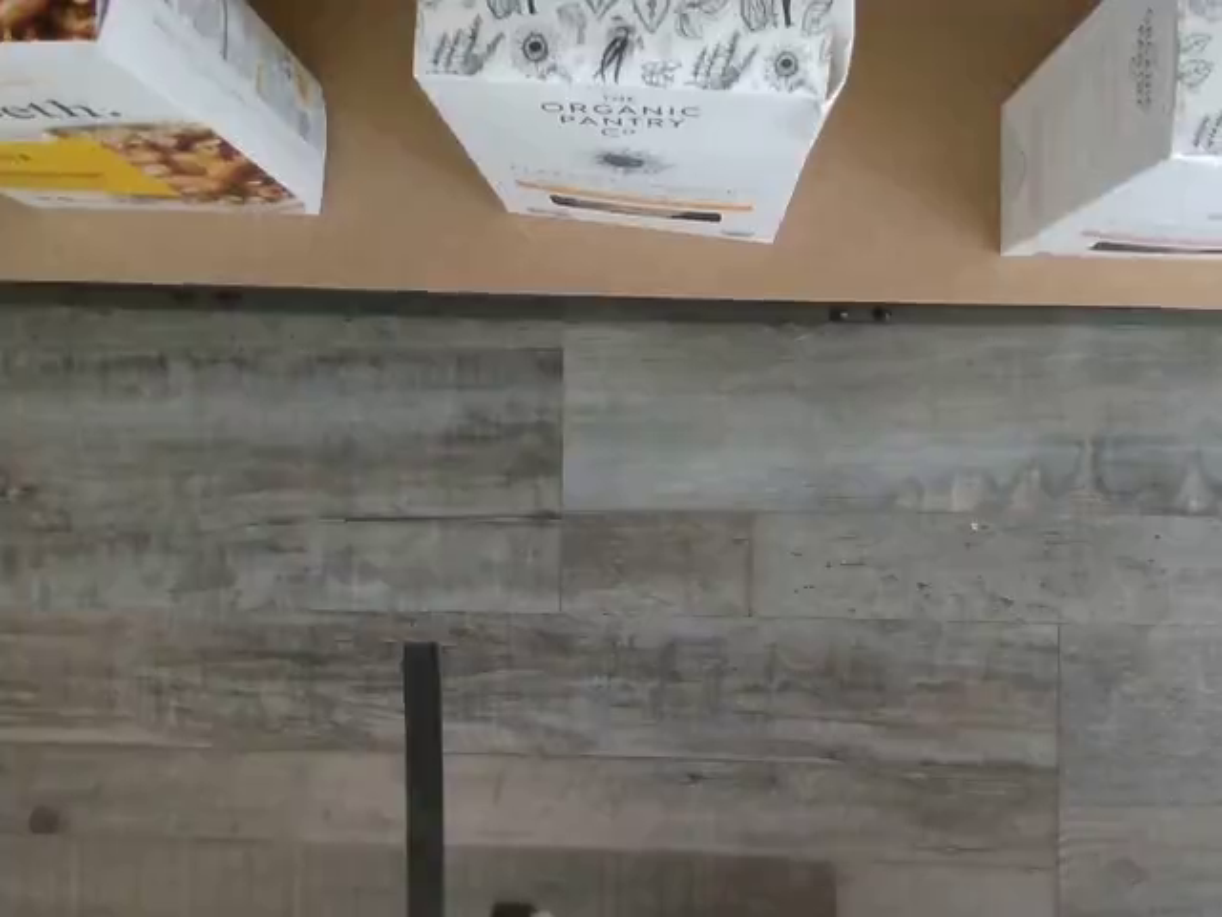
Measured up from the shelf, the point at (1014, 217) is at 2 cm.
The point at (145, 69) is 17 cm above the shelf.
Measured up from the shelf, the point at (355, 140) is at 0 cm.
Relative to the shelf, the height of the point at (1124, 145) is 14 cm.
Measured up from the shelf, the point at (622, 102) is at 17 cm.
